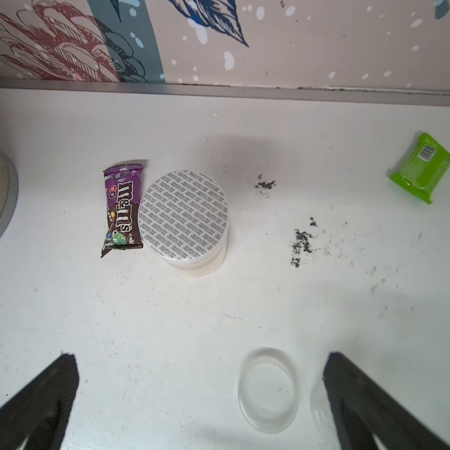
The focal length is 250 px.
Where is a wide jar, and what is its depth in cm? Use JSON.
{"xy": [182, 218], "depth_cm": 22.8}
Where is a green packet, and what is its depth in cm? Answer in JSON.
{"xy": [423, 167], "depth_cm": 33.0}
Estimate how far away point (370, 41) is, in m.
0.347
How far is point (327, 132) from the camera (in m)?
0.374
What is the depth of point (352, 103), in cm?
38.4
